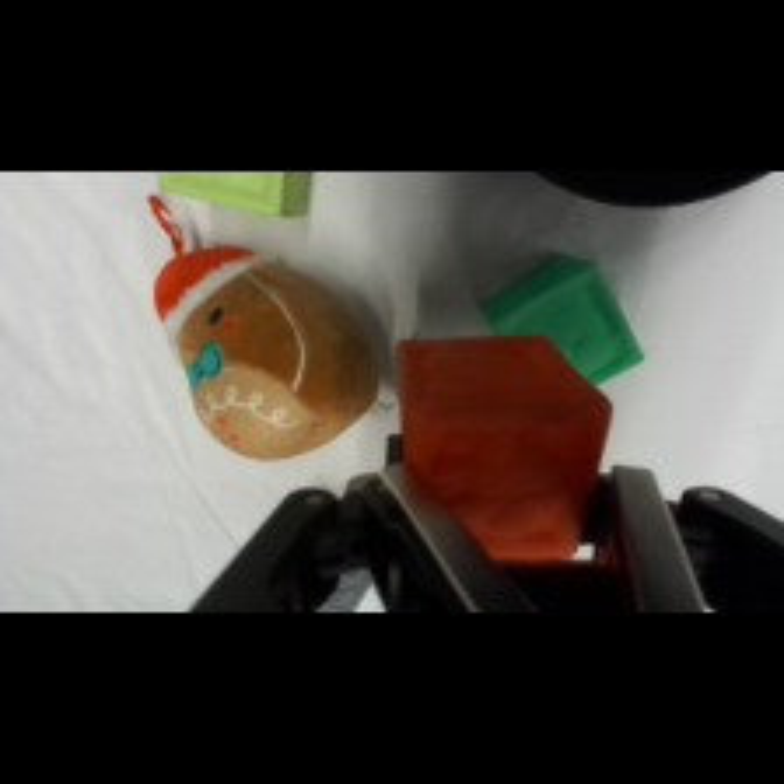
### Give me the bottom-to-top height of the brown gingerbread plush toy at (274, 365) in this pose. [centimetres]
9.0 cm

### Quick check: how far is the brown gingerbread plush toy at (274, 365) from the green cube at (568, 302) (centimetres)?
13.7 cm

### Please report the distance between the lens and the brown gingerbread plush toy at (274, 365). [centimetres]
18.1 cm

